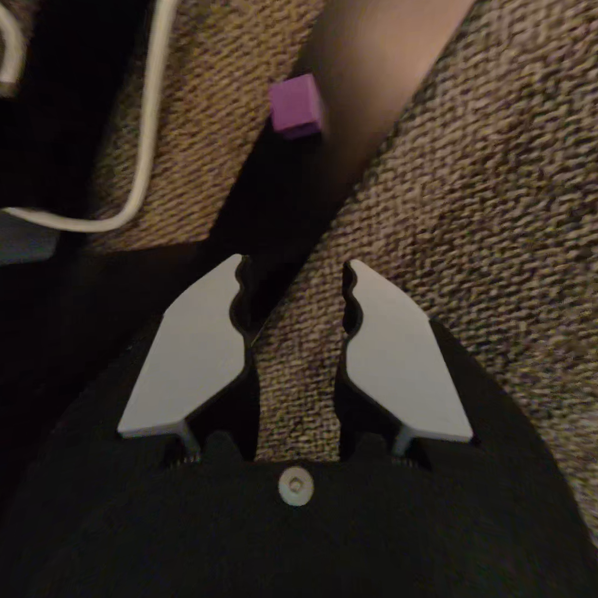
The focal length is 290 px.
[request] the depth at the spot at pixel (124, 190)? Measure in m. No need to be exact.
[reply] 0.26 m
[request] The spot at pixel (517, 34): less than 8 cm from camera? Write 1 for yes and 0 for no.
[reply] 0
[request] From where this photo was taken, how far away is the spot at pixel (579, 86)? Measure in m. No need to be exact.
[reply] 0.17 m
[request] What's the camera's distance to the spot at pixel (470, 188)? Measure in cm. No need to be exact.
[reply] 20 cm
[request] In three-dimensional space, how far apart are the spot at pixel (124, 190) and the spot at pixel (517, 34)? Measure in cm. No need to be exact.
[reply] 31 cm
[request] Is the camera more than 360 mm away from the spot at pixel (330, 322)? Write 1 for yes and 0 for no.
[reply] 0
